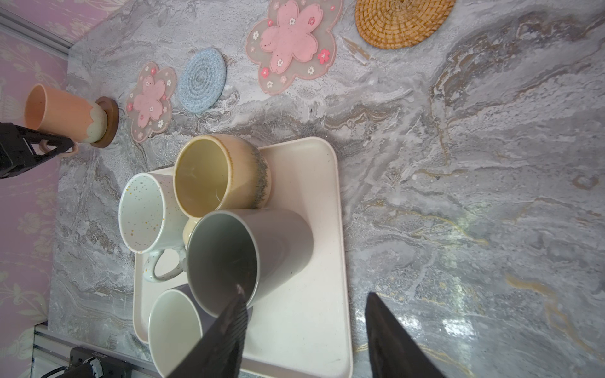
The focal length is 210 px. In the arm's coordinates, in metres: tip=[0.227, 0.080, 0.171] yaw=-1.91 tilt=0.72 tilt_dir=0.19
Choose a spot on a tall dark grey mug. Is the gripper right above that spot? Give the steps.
Tall dark grey mug: at (269, 255)
Where the gripper would land: (359, 251)
Offset right in the image ≈ -0.056 m
Offset up in the image ≈ 0.008 m
Image right, in the arm's axes = (cos(yaw), sin(yaw)) = (cos(-1.91), sin(-1.91)) = (-0.333, -0.943)
Image up, in the arm's axes = (-sin(yaw), cos(yaw)) = (0.943, -0.333)
Move = offset right * image right + offset up * image up = -0.056 * (-0.333, -0.943) + 0.008 * (0.943, -0.333) = (0.026, 0.050) m
Target = tip + move = (0.227, 0.080) + (0.026, 0.050) = (0.253, 0.130) m
Distance to move = sqrt(0.026^2 + 0.050^2) = 0.056 m
Lined up (within 0.02 m)? 0.056 >= 0.02, so no
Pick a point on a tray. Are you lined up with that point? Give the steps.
Tray: at (299, 327)
Where the gripper would land: (359, 251)
Offset right in the image ≈ -0.076 m
Offset up in the image ≈ -0.088 m
Image right, in the arm's axes = (cos(yaw), sin(yaw)) = (cos(-1.91), sin(-1.91)) = (-0.333, -0.943)
Image up, in the arm's axes = (-sin(yaw), cos(yaw)) = (0.943, -0.333)
Move = offset right * image right + offset up * image up = -0.076 * (-0.333, -0.943) + (-0.088) * (0.943, -0.333) = (-0.058, 0.101) m
Target = tip + move = (0.227, 0.080) + (-0.058, 0.101) = (0.169, 0.181) m
Distance to move = sqrt((-0.058)^2 + 0.101^2) = 0.116 m
Lined up (within 0.02 m)? 0.116 >= 0.02, so no
